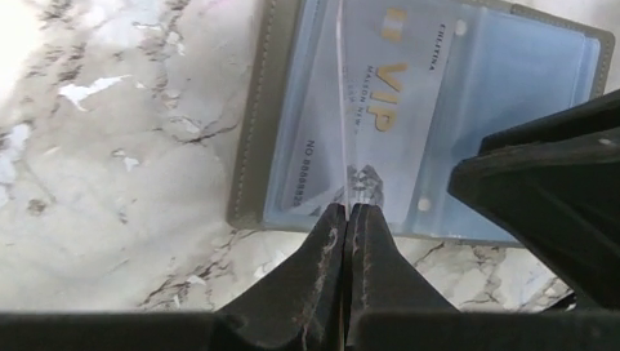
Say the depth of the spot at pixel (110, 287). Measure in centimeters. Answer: 20.4 cm.
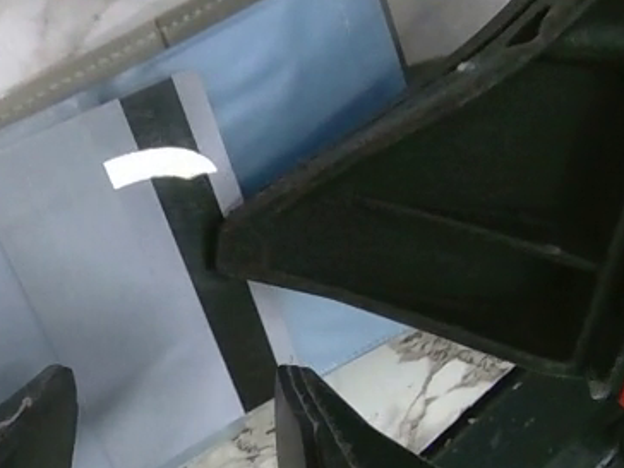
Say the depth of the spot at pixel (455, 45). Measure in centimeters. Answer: 21.9 cm.
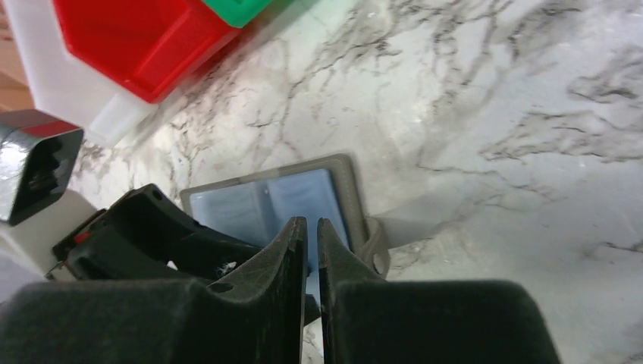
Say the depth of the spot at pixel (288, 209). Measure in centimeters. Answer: 23.1 cm.
